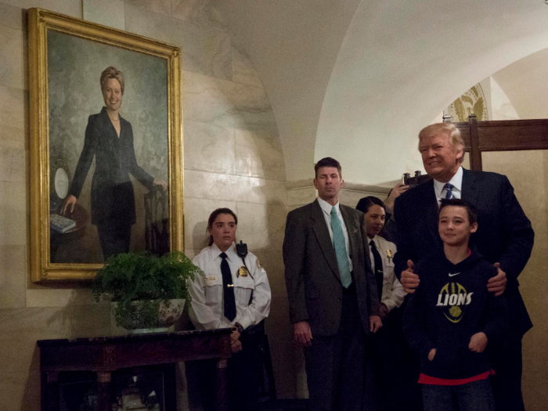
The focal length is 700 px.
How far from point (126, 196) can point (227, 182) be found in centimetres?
105

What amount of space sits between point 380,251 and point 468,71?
91.1 inches

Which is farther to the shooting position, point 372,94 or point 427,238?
point 372,94

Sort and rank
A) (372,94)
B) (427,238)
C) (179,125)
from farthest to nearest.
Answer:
1. (372,94)
2. (179,125)
3. (427,238)

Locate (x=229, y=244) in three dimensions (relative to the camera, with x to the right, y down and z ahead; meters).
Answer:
(-0.32, 0.28, 5.11)

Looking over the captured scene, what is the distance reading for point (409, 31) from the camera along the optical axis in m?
5.76

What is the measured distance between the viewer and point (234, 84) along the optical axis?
5902mm

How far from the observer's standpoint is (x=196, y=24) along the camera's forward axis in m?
5.66

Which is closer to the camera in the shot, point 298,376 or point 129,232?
point 129,232

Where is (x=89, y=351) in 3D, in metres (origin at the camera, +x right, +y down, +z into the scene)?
(-1.03, 0.81, 3.92)

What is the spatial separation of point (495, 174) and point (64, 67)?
286cm

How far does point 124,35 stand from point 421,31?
2.42 m

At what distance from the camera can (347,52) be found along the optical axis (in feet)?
18.7

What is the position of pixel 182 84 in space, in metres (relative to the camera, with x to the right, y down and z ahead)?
(-0.71, -0.95, 5.49)

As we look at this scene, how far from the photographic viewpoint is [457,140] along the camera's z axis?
3541 millimetres

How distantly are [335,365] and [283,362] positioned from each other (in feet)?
4.54

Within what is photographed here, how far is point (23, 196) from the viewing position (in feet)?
14.5

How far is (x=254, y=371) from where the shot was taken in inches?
194

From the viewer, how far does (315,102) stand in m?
6.00

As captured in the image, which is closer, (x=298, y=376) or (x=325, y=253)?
(x=325, y=253)

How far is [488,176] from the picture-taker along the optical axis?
3553 millimetres

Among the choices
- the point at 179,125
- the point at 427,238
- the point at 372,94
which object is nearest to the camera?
the point at 427,238

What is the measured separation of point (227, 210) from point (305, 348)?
1172 mm
